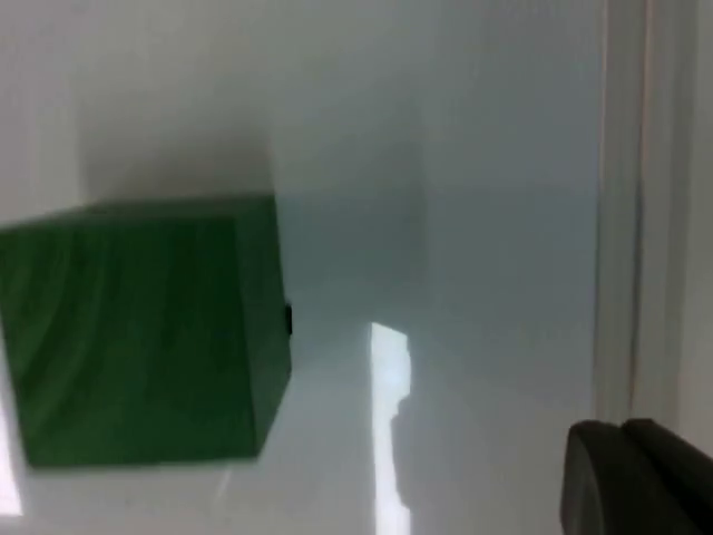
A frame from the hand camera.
Operator: The green cube at (134, 328) — depth?
1: 14 cm 2: 7 cm 3: 4 cm 4: 26 cm
Robot: 1
Operator: Could you figure out which of the surface at (147, 457) and the surface at (589, 158) is farther away?
1: the surface at (147, 457) 2: the surface at (589, 158)
Robot: 2
Operator: What's the range from the camera to the surface at (20, 283)?
1: 28 cm 2: 14 cm
Robot: 2
Operator: How much farther into the scene does the surface at (672, 158) lie than the surface at (82, 369)?
1: 3 cm 2: 2 cm
Robot: 1
Operator: dist the green cube at (134, 328) to the surface at (589, 158)?
1: 22 cm 2: 39 cm 3: 12 cm 4: 7 cm
Robot: 3
Operator: depth of the surface at (136, 253)
1: 10 cm 2: 14 cm 3: 19 cm 4: 7 cm
Robot: 2
